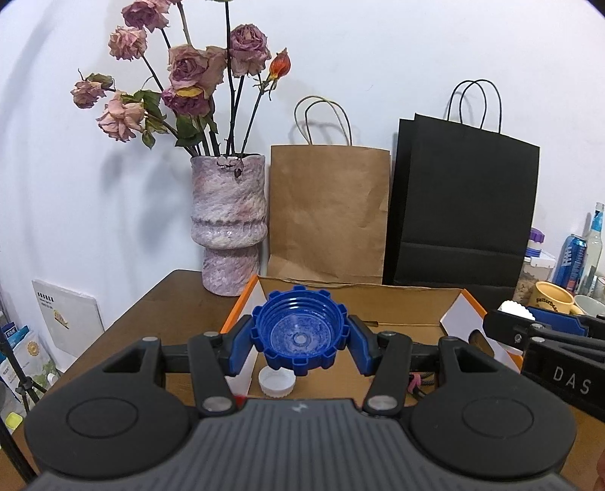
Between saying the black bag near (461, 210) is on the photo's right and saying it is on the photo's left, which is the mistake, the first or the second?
the second
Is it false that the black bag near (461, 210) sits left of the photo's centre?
yes
